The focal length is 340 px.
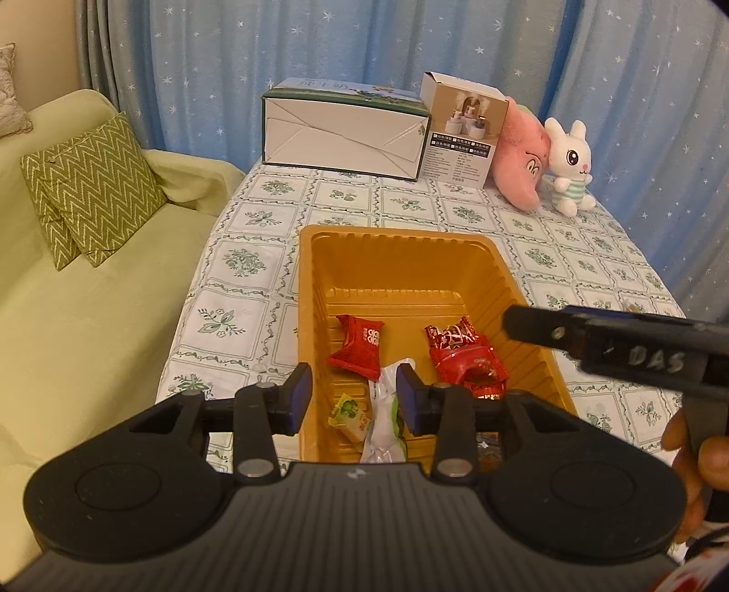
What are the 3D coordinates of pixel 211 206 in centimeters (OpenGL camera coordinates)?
(-46.0, 26.1, -99.9)

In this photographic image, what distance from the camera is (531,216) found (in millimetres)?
555

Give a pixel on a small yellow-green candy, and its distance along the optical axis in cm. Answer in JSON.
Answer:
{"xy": [348, 413], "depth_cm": 24.8}

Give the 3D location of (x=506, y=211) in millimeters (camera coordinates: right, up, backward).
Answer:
(268, 137, -553)

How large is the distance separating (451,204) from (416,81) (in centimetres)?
44.0

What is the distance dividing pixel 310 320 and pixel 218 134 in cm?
102.6

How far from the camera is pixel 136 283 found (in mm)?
770

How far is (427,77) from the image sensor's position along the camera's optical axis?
0.526 metres

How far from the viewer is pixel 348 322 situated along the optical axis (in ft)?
1.035

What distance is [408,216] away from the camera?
1.610 feet

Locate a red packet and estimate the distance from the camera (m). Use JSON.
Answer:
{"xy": [360, 346], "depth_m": 0.296}

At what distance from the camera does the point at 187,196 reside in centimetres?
99.8

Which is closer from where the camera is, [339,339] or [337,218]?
[339,339]

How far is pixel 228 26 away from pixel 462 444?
1.108 meters

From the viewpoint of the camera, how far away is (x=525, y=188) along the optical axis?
53.7cm

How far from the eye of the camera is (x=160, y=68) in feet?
2.737

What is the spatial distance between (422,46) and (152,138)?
1.012 metres

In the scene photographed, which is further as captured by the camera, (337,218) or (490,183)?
(490,183)

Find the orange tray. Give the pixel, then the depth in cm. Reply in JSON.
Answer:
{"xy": [412, 236], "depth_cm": 35.2}

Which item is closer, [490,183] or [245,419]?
[245,419]

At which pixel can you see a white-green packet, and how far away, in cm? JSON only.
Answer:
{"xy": [385, 423], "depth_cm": 24.5}
